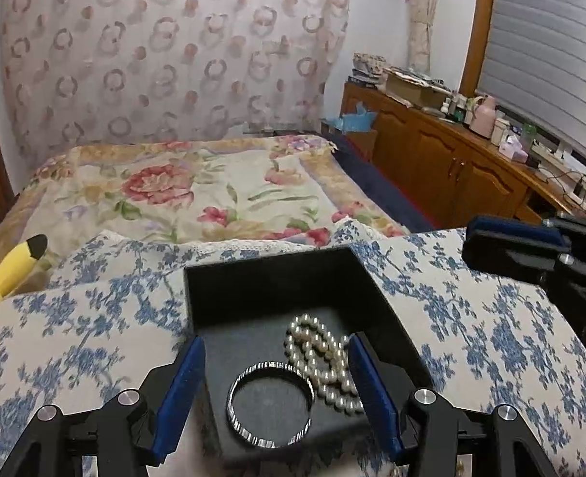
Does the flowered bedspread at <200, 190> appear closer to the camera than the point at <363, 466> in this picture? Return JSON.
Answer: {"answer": false}
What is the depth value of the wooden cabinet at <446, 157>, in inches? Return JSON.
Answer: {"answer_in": 53.9}
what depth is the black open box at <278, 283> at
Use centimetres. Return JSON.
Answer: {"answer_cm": 22.4}
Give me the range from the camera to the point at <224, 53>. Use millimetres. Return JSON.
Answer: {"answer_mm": 1605}
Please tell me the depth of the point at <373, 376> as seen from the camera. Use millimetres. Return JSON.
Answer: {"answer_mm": 87}
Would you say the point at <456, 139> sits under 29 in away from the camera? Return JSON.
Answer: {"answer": false}
